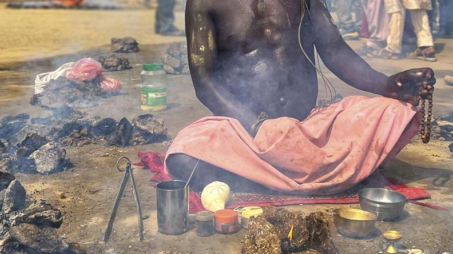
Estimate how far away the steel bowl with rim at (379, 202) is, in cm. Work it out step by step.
Opposite edges: (359, 203), (406, 203)
True size ≈ 24.9 cm
Apparent size = 406 - 359 = 47 px
Focal length ≈ 670 px
Depth = focal length · true size / apparent size = 670 · 24.9 / 47 = 355.0 cm
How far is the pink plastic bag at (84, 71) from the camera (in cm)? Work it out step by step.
Opposite edges: (68, 78), (99, 62)
True size ≈ 35.5 cm
Apparent size = √((99 - 68)² + (78 - 62)²) = 35 px
Depth = focal length · true size / apparent size = 670 · 35.5 / 35 = 679.6 cm
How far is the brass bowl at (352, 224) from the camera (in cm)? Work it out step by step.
Opposite edges: (333, 222), (376, 222)
True size ≈ 21.2 cm
Apparent size = 376 - 333 = 43 px
Depth = focal length · true size / apparent size = 670 · 21.2 / 43 = 330.3 cm
